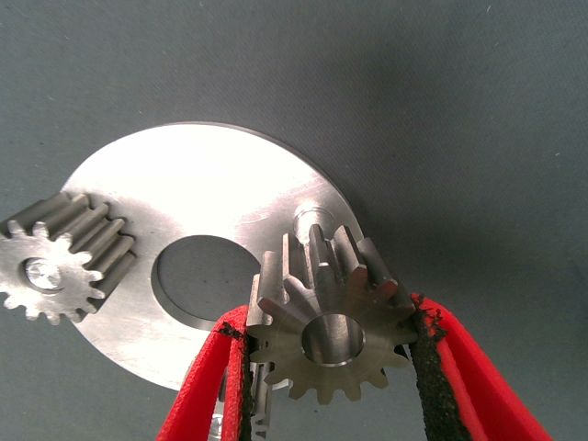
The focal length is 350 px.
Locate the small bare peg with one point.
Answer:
(308, 220)

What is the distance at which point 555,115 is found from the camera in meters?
0.126

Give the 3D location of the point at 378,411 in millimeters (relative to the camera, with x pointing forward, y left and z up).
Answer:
(195, -45, -109)

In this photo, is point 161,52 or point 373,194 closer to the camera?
point 161,52

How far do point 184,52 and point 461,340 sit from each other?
0.384 feet

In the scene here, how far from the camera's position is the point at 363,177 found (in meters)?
0.136

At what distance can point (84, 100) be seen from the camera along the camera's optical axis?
123mm

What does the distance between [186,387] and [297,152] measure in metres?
0.086

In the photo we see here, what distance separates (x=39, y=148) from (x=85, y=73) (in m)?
0.035

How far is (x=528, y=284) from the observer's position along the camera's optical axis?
0.158 m

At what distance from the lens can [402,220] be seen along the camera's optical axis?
0.144 meters

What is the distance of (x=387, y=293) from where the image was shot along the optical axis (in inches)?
3.13

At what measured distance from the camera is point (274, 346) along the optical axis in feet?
0.274

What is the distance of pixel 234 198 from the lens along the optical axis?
5.17 inches

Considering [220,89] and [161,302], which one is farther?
[161,302]

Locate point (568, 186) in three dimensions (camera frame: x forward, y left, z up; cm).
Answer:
(13.8, -10.6, 1.2)

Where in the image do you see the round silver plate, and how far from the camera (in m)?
(197,198), 0.131 m

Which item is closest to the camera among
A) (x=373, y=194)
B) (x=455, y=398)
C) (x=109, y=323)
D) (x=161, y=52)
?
(x=455, y=398)

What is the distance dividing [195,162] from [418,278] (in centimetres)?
10.6
